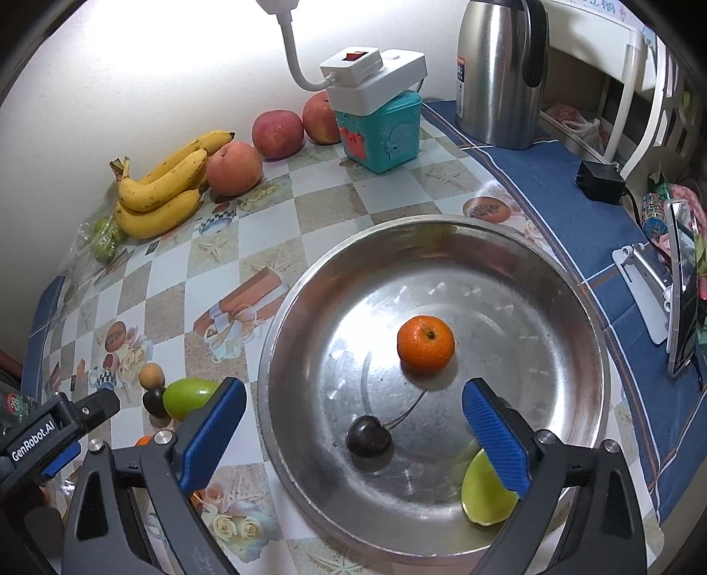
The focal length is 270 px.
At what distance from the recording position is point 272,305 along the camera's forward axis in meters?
0.221

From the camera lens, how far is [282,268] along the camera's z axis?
0.777ft

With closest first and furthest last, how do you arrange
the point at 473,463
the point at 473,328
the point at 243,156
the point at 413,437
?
the point at 473,463
the point at 413,437
the point at 473,328
the point at 243,156

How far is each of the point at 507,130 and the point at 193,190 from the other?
0.433 meters

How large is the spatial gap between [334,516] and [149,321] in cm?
26.5

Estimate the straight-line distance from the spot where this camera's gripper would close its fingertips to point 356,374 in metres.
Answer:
0.057

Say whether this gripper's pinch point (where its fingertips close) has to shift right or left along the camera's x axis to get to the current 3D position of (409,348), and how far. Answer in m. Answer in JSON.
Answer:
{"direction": "right", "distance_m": 0.034}

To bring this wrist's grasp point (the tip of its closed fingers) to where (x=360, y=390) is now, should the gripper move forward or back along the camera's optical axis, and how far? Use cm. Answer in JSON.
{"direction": "forward", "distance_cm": 5.0}

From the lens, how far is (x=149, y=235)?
0.298 meters

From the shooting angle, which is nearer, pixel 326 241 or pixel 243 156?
pixel 326 241

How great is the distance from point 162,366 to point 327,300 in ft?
0.582

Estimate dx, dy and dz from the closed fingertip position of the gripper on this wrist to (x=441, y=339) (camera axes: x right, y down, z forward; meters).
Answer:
(0.053, -0.015, 0.027)

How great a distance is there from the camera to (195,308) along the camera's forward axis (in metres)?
0.233

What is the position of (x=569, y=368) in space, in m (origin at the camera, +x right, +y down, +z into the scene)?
(0.159, 0.047, 0.146)

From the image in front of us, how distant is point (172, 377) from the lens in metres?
0.204

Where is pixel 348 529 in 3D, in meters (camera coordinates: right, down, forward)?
(-0.002, 0.123, 0.111)

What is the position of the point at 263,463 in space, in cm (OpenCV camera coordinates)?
(-6.3, 11.4, 16.3)

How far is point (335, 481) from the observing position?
143 mm

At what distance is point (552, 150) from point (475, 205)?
0.232 metres

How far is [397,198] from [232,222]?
0.186 m

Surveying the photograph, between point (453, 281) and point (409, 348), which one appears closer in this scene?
point (409, 348)

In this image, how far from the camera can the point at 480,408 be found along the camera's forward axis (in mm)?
92

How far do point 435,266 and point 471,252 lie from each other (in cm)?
3.2

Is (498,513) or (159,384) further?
(159,384)

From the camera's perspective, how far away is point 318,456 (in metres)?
0.152

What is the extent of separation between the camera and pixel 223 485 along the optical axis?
156 millimetres

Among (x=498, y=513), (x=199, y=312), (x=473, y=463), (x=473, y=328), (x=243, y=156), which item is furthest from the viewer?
(x=243, y=156)
